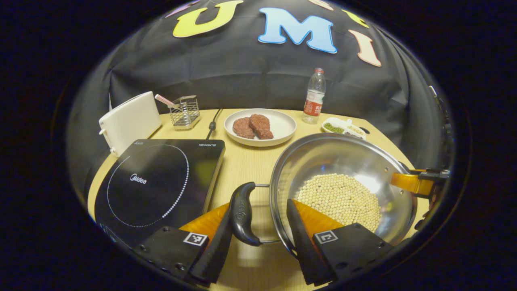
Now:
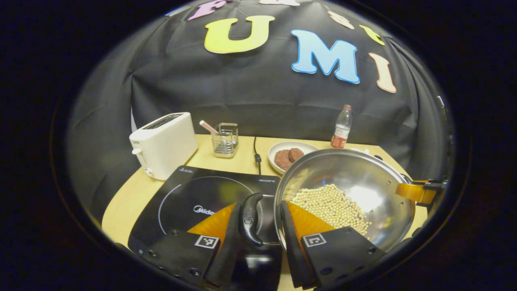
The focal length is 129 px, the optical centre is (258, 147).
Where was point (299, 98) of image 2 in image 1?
[266, 67]
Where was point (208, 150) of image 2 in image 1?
[170, 125]
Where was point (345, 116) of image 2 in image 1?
[317, 80]
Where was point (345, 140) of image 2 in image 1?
[319, 105]
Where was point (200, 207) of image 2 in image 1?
[136, 174]
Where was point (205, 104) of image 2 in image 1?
[171, 83]
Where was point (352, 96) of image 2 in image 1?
[328, 65]
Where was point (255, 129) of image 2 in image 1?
[220, 101]
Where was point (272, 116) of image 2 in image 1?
[238, 87]
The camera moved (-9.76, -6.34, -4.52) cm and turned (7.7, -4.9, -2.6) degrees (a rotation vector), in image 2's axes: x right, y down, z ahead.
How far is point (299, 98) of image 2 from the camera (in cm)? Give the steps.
Match in image 1: (266, 67)
Lens distortion: too large to triangulate
Depth by eye ≈ 53.2 cm
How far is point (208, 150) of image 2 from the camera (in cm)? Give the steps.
Match in image 1: (170, 125)
Lens distortion: too large to triangulate
Depth by eye ≈ 50.5 cm
